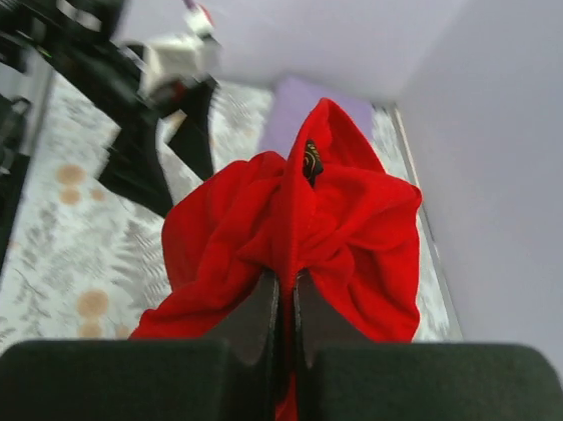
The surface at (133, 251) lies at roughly 59.2cm from the camera.
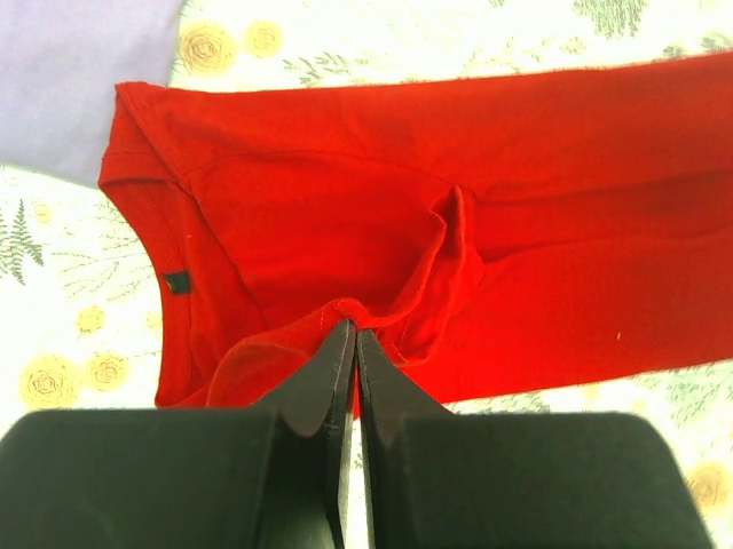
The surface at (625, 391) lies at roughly 34.6cm from the camera.
